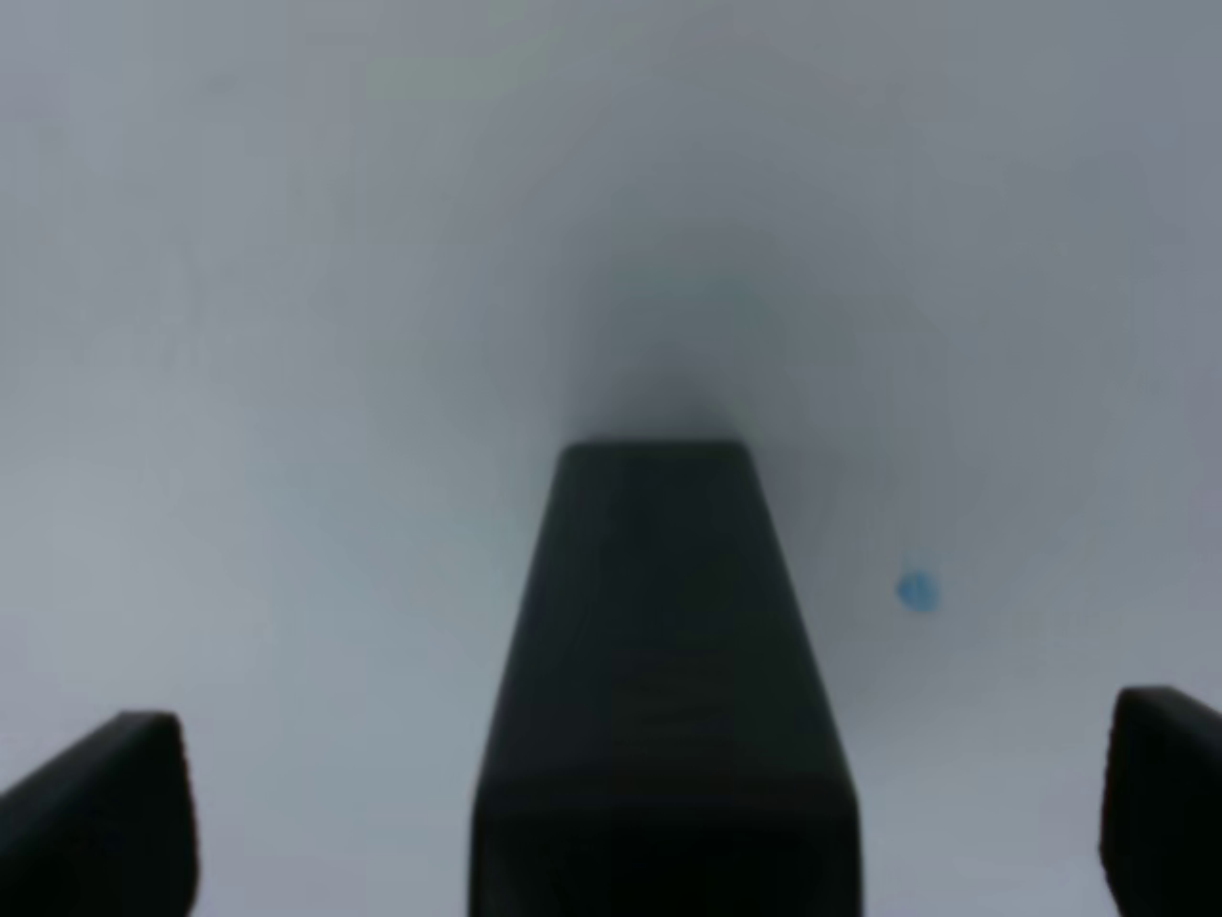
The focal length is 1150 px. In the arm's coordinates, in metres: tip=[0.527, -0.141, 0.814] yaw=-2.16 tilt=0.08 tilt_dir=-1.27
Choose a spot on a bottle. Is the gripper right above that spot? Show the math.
Bottle: pixel (659, 652)
Going straight down, the gripper lands at: (654, 761)
Error right in the image ≈ 0.001 m
Error up in the image ≈ 0.010 m
Image right, in the arm's axes = (cos(yaw), sin(yaw)) = (cos(-2.16), sin(-2.16)) = (-0.556, -0.831)
Image up, in the arm's axes = (-sin(yaw), cos(yaw)) = (0.831, -0.556)
Move = error right * image right + error up * image up = 0.001 * (-0.556, -0.831) + 0.010 * (0.831, -0.556) = (0.008, -0.006) m
Target = tip + move = (0.527, -0.141) + (0.008, -0.006) = (0.535, -0.147) m
Length of the move = sqrt(0.008^2 + (-0.006)^2) = 0.010 m
Lined up (within 0.02 m)? 0.010 < 0.02, so yes
